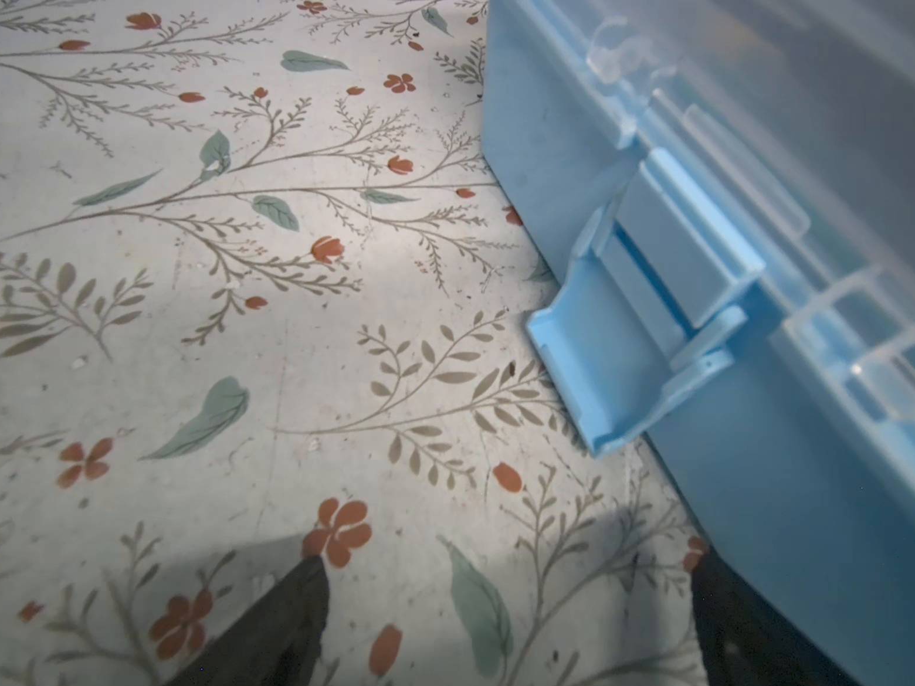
Query: For alignment with the light-blue latch, would you move the gripper left or right?
Result: Right.
Query: vertical offset of the light-blue latch from the tool axis in the end effector's frame (centimetres)?
Result: 4.7 cm up.
